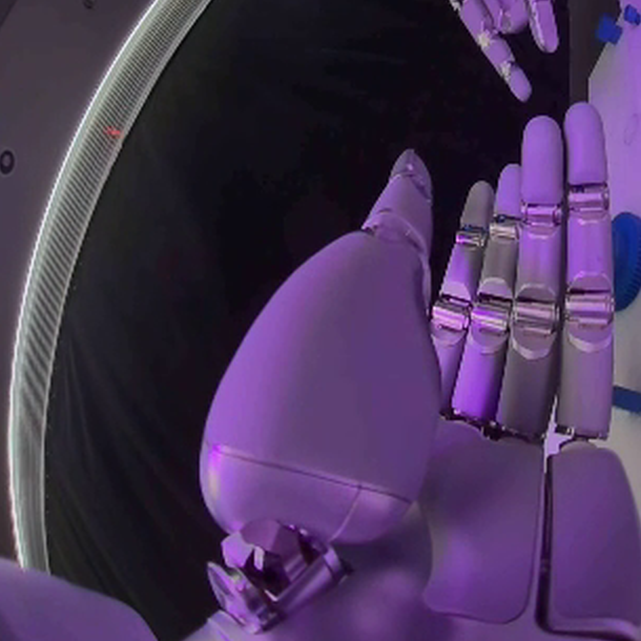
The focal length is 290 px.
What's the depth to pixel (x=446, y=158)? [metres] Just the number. 0.57
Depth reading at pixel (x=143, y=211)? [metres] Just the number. 0.96
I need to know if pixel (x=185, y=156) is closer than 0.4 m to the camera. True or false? false
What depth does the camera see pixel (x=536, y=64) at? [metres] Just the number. 0.47
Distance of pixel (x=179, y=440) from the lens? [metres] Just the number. 0.80
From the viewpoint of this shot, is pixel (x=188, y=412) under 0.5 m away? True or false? false
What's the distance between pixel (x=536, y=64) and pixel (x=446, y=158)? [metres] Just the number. 0.38
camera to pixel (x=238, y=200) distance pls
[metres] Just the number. 0.78
